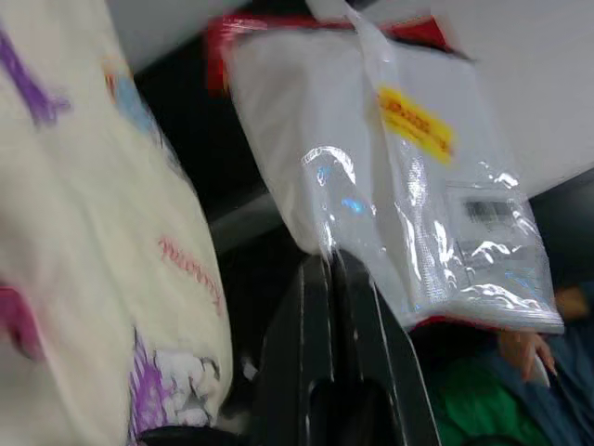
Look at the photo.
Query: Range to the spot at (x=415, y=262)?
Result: About 0.124 meters.
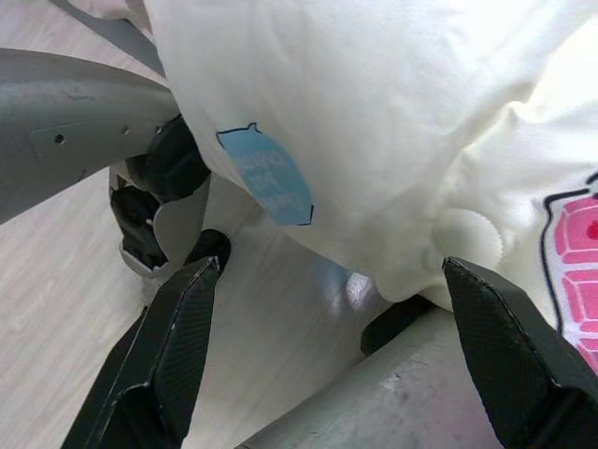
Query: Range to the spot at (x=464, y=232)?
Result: About 0.158 meters.
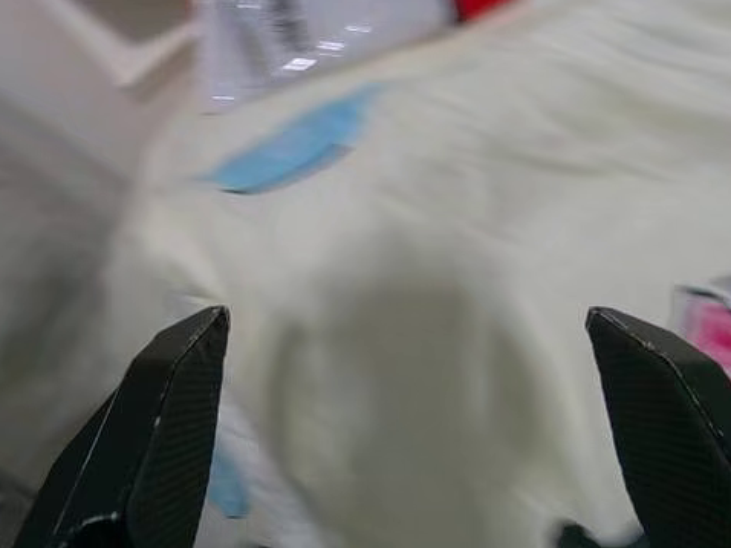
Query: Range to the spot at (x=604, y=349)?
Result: About 0.109 meters.
